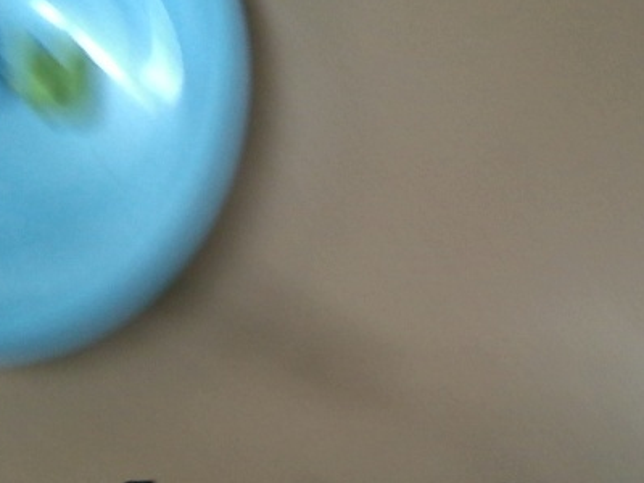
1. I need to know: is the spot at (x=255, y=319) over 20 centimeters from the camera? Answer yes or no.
yes
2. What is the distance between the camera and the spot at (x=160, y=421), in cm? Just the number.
24.1
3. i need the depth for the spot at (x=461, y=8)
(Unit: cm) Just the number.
23.2
